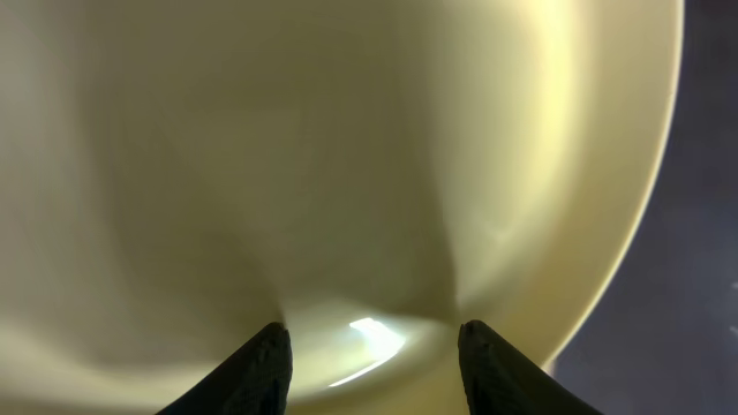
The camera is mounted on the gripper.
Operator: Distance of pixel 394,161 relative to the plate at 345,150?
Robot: 1.2cm.
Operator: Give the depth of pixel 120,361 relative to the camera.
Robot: 9.0cm.
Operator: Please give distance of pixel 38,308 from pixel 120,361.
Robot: 2.1cm.
